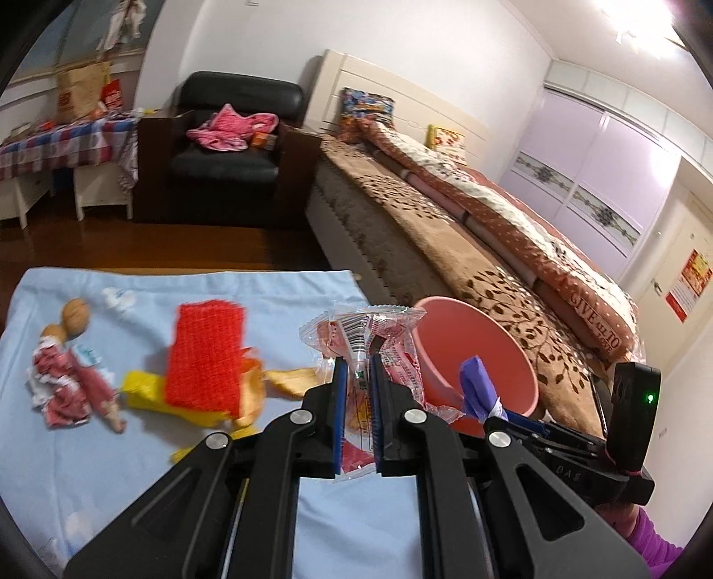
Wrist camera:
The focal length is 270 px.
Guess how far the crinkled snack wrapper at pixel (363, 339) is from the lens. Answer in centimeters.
14.2 cm
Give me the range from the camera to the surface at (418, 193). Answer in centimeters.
98.6 cm
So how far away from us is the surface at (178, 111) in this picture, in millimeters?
968 mm
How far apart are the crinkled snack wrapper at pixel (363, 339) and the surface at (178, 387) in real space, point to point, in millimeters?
137 mm
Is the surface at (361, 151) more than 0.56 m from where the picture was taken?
Yes
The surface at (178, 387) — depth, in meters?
0.156 m
